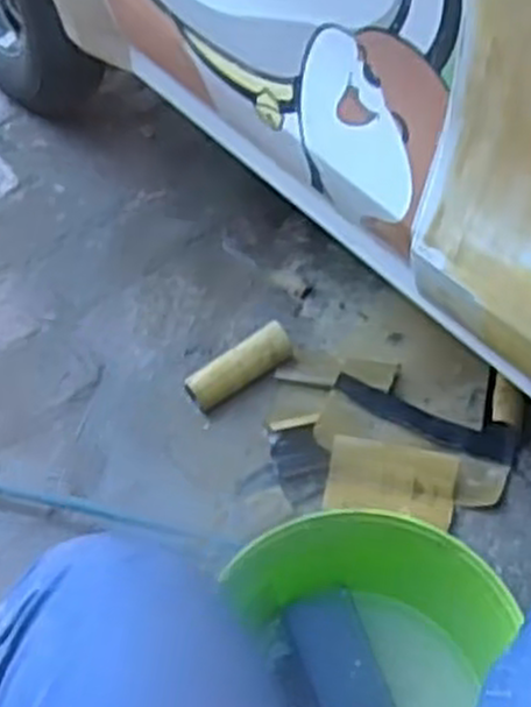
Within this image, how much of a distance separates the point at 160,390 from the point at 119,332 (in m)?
0.11

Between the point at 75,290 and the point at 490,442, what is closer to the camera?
the point at 490,442

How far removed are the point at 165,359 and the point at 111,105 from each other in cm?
44.0

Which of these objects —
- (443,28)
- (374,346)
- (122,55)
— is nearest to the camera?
(443,28)

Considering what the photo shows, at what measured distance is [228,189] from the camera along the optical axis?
1.29 meters

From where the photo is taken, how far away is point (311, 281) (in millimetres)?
1217

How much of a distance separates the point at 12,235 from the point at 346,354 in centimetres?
50.2

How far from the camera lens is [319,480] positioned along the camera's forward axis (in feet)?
3.52

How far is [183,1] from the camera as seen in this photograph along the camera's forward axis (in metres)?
0.87

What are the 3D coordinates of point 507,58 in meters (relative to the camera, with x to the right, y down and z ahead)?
(0.151, -0.184, 0.585)

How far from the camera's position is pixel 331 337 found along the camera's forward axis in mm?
1178

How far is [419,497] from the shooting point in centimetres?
103.2

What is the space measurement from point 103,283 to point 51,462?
268mm

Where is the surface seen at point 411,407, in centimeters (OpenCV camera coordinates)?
(17.1, 6.3, 108.7)

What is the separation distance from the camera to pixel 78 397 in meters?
1.14

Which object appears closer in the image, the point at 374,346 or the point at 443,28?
the point at 443,28

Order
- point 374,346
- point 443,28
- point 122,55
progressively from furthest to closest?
point 374,346, point 122,55, point 443,28

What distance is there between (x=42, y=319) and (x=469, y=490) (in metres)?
0.58

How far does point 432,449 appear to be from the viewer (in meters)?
1.05

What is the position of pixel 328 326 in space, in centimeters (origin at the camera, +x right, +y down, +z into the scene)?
(8.1, -3.4, 118.6)

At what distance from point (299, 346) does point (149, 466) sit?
246 mm

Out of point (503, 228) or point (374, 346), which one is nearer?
point (503, 228)

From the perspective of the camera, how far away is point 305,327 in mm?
1188
